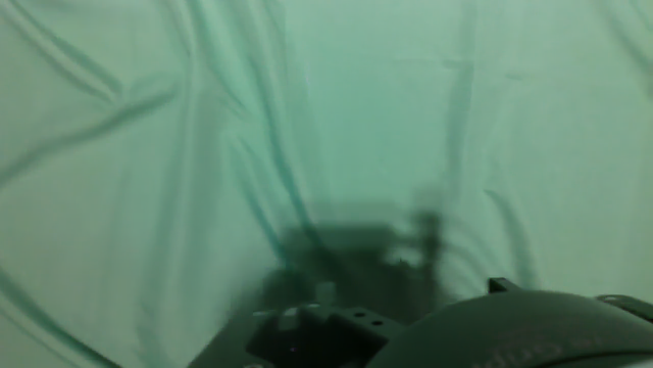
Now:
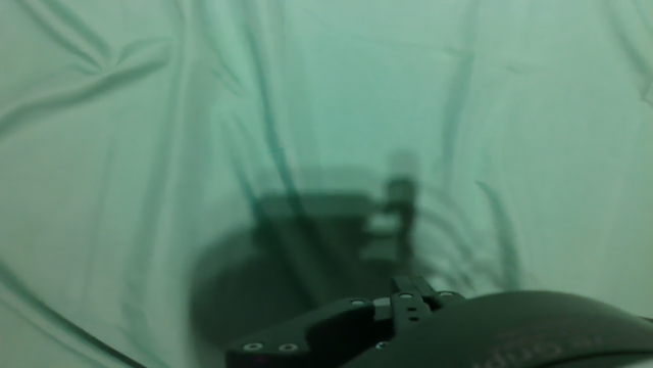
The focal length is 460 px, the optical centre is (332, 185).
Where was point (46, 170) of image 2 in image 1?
[65, 205]
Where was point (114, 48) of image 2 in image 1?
[125, 84]
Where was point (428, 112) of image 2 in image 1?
[431, 125]
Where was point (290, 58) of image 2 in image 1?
[292, 82]
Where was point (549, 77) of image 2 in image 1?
[549, 82]
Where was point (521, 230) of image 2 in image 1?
[535, 236]
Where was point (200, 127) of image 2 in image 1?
[210, 154]
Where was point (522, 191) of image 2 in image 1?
[533, 197]
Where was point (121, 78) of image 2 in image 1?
[133, 112]
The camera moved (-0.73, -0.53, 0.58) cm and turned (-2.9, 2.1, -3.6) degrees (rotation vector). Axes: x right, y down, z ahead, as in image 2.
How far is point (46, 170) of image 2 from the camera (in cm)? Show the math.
In image 1: (65, 205)
Lens distortion: small
With the camera's turn undone = (65, 205) rotated by (2.9, -2.1, 3.6) degrees = (42, 164)
Shift in y = 164 - 170 = -6 px, too small to triangulate
Estimated depth: about 38.7 cm
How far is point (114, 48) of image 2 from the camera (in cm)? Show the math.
In image 1: (125, 84)
Lens distortion: small
With the camera's turn undone = (125, 84) rotated by (2.9, -2.1, 3.6) degrees = (109, 44)
Shift in x = 109 - 114 = -5 px, too small to triangulate
Estimated depth: about 37.7 cm
